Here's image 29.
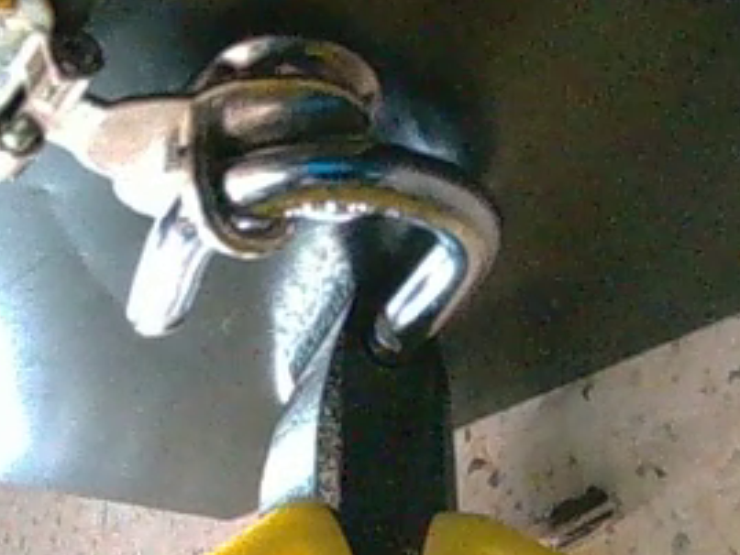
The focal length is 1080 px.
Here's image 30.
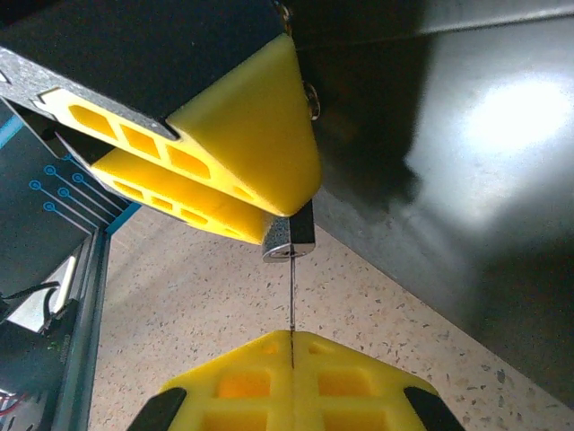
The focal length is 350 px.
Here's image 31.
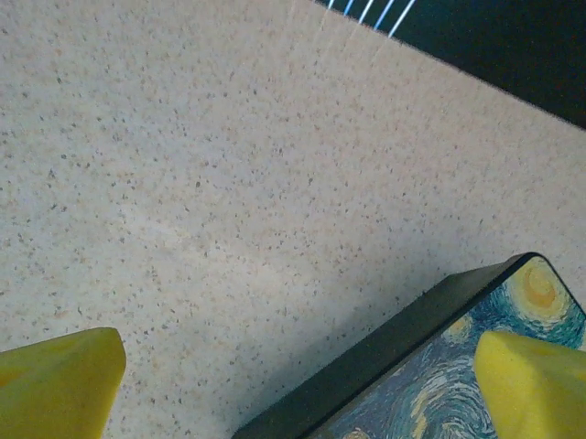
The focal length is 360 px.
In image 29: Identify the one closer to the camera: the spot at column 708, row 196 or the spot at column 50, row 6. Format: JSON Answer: {"estimate": "spot at column 50, row 6"}
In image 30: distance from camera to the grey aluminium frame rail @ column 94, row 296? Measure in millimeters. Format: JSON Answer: {"estimate_mm": 456}
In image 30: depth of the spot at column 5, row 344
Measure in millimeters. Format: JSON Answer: {"estimate_mm": 355}
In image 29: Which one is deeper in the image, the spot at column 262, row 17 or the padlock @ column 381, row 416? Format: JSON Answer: {"estimate": "padlock @ column 381, row 416"}
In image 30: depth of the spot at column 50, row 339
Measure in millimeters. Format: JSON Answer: {"estimate_mm": 398}
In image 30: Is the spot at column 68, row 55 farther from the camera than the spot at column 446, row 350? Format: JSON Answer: {"estimate": false}
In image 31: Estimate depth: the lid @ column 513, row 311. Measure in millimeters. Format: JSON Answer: {"estimate_mm": 225}
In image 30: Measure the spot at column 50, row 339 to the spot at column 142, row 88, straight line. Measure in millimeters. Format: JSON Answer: {"estimate_mm": 443}
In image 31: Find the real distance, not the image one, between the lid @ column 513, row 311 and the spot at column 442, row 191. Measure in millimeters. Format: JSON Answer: {"estimate_mm": 151}
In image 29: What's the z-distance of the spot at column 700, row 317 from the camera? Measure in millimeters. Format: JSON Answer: {"estimate_mm": 108}
